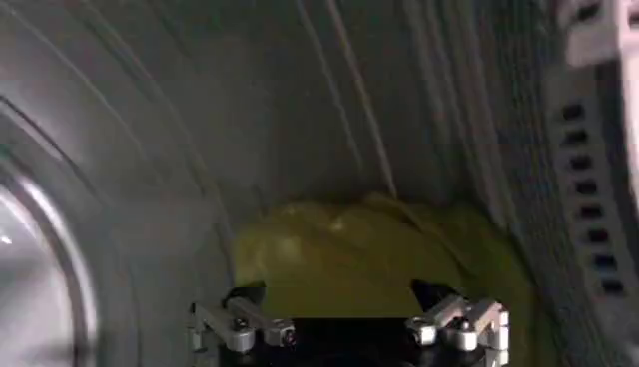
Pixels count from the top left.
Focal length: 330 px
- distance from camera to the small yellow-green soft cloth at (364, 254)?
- 0.287 m
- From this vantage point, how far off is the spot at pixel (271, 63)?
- 0.300 m
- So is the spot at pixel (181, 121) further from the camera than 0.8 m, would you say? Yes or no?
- No
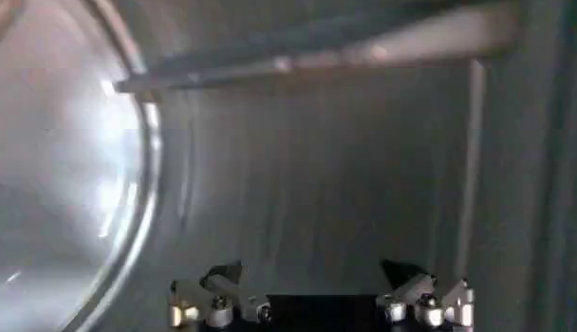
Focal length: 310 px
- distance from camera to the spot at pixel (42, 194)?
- 0.413 m
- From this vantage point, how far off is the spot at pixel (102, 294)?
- 0.449 m
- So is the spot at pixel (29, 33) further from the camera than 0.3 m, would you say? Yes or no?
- Yes
